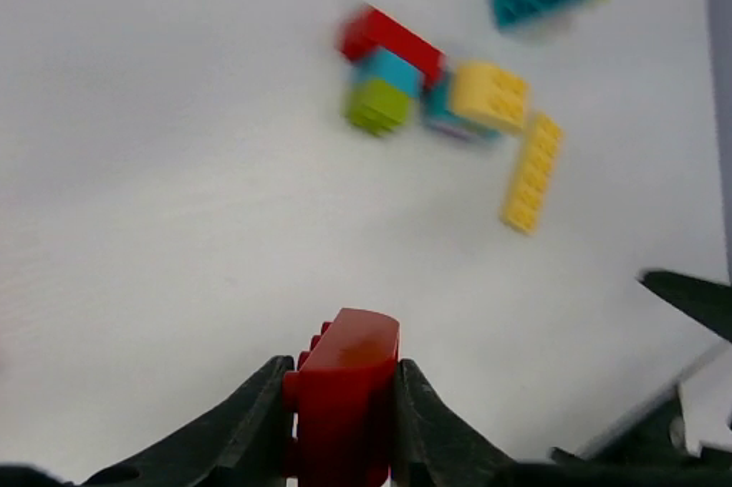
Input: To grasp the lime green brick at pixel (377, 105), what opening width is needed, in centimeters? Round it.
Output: 4
